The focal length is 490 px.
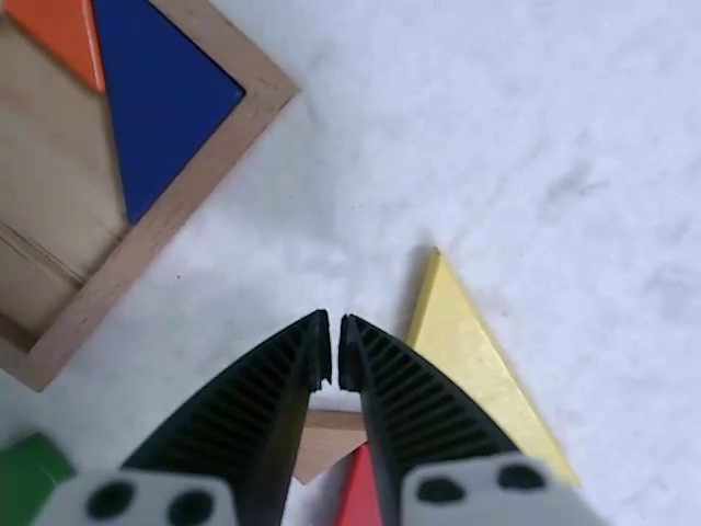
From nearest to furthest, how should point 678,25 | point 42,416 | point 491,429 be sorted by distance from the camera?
1. point 491,429
2. point 678,25
3. point 42,416

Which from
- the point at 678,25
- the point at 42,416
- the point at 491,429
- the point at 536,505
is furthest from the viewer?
the point at 42,416

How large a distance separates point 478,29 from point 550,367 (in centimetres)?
10.1

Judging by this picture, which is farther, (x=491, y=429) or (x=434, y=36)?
(x=434, y=36)

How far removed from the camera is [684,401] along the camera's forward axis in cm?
16.0

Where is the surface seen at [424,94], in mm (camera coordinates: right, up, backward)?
(16, 45, -131)

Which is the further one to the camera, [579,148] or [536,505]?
[579,148]

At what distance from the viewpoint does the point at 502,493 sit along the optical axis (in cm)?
6.9

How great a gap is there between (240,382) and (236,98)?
7.1 cm

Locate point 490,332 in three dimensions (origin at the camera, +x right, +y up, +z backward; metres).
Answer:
(0.039, -0.021, -0.152)

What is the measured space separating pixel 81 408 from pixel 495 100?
0.157m

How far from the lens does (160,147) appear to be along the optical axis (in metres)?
0.129

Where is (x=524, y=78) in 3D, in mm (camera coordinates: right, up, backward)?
(42, 49, -130)

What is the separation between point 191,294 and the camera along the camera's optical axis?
14.7 centimetres

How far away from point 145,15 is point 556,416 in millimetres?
165

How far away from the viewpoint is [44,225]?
14.0 cm

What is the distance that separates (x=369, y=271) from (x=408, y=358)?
0.138ft

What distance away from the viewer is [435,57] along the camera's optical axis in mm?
129

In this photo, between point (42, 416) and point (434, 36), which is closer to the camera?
point (434, 36)

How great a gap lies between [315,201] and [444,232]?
3.8 centimetres

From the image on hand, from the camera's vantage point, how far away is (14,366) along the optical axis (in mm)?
151

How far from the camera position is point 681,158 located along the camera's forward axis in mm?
137

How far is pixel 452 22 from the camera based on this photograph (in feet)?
0.414
